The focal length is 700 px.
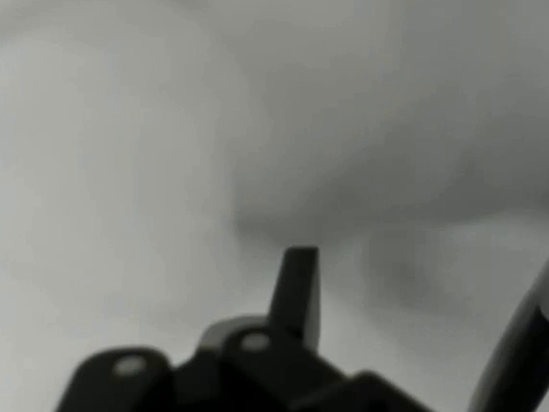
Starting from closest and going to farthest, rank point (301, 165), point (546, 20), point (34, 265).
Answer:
point (546, 20)
point (301, 165)
point (34, 265)

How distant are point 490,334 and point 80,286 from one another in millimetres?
111

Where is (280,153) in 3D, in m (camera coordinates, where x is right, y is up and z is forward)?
(0.002, 0.013, 0.173)

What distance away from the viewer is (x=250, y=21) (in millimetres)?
161

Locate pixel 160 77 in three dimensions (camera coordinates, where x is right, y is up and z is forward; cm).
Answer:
(-2.6, 3.0, 17.0)

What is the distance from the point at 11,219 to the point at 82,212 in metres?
0.019

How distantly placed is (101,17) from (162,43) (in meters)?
0.014

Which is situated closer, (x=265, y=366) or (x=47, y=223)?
(x=265, y=366)

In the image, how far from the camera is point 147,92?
172 mm

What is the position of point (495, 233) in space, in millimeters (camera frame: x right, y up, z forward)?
(56, -7, 172)

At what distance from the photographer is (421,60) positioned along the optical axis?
15.7 centimetres

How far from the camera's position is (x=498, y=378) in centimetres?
18.5

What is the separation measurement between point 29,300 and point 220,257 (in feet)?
0.181

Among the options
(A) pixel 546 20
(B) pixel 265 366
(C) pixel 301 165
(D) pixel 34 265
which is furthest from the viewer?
(D) pixel 34 265

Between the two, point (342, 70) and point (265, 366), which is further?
point (342, 70)

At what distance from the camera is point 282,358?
0.112 meters

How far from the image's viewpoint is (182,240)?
0.187 meters

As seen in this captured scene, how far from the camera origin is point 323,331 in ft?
0.632

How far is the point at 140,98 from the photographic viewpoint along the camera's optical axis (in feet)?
0.566

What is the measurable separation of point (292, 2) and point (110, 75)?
0.153 feet

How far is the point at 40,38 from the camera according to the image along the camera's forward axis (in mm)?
170

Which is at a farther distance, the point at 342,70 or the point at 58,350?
the point at 58,350

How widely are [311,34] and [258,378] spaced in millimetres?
84
